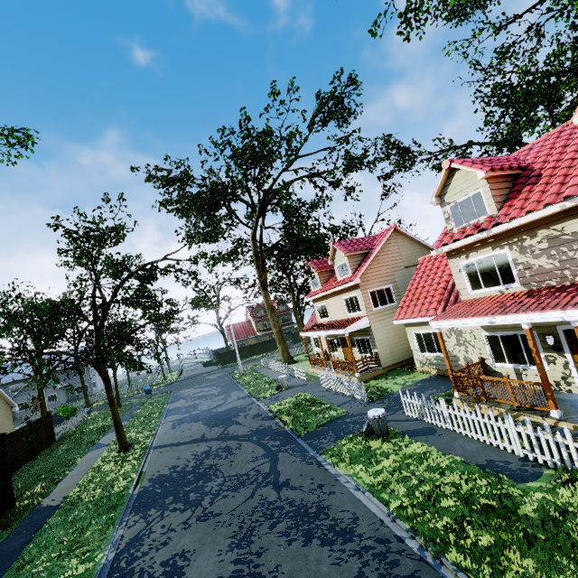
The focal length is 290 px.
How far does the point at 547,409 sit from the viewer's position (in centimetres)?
848

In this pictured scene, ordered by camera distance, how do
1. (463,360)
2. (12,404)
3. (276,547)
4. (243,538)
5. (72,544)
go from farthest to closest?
(12,404) > (463,360) > (72,544) > (243,538) > (276,547)

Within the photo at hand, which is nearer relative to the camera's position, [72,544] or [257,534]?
[257,534]

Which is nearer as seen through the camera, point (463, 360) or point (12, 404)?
point (463, 360)

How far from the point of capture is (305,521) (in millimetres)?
7562

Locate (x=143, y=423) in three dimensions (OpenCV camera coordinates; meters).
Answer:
(-11.42, 10.50, 22.62)

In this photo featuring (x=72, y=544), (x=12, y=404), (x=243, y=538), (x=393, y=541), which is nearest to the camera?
(x=393, y=541)

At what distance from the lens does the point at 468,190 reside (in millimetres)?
11172

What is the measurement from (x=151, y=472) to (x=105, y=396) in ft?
127

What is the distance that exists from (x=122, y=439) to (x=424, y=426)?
16.6m

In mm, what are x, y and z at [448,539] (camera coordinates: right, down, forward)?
(3305, 5196, 5992)

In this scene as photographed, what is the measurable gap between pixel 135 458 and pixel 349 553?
13499 mm

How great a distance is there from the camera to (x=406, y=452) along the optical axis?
925cm

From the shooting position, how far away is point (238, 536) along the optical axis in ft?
25.1

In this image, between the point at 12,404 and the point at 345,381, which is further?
the point at 12,404

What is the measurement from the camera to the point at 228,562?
22.5ft

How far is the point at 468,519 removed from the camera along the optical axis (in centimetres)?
623

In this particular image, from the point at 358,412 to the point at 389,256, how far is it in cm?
1128

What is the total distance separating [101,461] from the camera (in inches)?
632

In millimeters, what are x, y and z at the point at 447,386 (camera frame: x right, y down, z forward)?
(7485, 4628, 13648)

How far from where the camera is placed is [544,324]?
972cm

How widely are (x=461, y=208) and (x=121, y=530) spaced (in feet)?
54.8

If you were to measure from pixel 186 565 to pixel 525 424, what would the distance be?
33.1 ft
